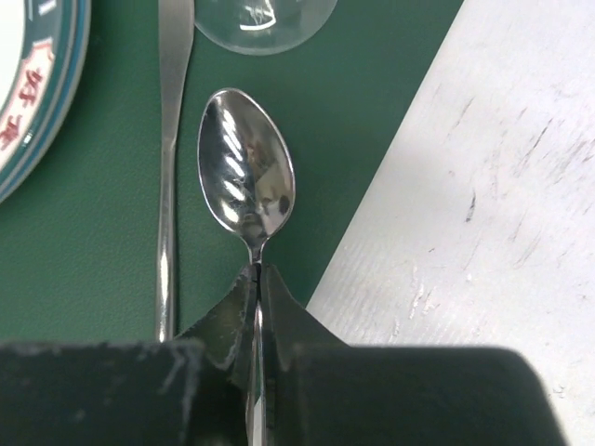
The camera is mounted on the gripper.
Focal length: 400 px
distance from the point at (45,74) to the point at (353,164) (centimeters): 12.4
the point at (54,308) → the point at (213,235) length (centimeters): 7.7
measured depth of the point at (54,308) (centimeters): 16.6
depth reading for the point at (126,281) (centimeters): 16.8
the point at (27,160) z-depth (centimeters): 14.5
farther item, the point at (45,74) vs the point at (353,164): point at (353,164)
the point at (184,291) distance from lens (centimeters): 16.9
